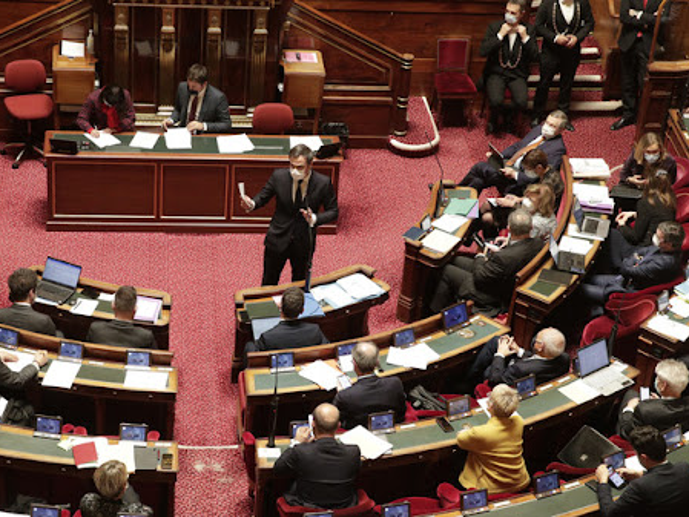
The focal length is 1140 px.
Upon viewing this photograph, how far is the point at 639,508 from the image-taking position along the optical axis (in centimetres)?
611

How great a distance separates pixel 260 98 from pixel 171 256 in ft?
7.40

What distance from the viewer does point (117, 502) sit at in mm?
5623

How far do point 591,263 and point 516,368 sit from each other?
176cm

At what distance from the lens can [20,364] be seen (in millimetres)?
6933

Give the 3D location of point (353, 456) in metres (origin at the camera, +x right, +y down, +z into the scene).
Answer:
(0.05, 1.06, 6.10)

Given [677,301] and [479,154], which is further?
[479,154]

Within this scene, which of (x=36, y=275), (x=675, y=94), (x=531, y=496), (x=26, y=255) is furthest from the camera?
(x=675, y=94)

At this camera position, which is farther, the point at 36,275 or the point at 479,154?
the point at 479,154

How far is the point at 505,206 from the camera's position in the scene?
9288 millimetres

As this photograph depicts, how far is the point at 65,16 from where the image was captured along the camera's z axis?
35.7 ft

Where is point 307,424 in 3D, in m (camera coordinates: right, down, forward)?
(-0.21, 0.94, 6.45)

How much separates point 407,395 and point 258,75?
4636 millimetres

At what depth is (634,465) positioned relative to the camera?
6414 mm

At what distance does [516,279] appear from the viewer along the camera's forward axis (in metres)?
8.23

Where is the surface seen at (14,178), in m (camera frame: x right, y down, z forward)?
(-3.04, -0.73, 10.41)

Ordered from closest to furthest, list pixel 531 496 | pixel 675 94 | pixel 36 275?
pixel 531 496 → pixel 36 275 → pixel 675 94

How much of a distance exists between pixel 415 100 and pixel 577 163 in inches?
118

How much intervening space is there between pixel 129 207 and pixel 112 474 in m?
4.57

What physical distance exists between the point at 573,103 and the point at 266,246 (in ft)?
16.9

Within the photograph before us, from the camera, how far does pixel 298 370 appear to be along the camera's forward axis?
714cm

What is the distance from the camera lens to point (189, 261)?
9573mm

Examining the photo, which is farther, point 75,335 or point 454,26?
point 454,26
